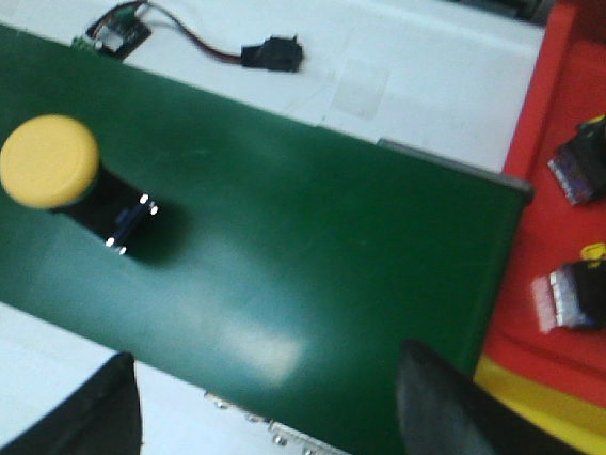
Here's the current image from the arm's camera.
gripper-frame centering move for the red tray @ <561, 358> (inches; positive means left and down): [-6, 4]
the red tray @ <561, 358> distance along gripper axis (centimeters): 16
